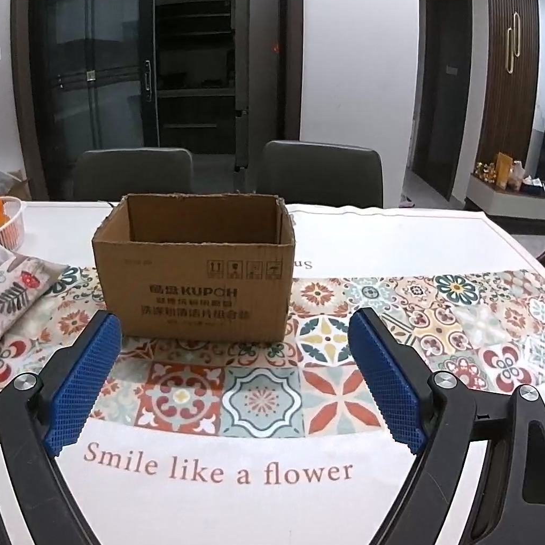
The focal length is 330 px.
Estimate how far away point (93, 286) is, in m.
0.513
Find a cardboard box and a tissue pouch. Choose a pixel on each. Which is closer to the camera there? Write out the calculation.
Cardboard box: pixel (185, 266), depth ≈ 35.2 cm
Tissue pouch: pixel (9, 290), depth ≈ 41.2 cm
Comparison: 35.2 < 41.2
Closer: cardboard box
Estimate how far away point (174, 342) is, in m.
0.412
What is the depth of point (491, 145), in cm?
211.1
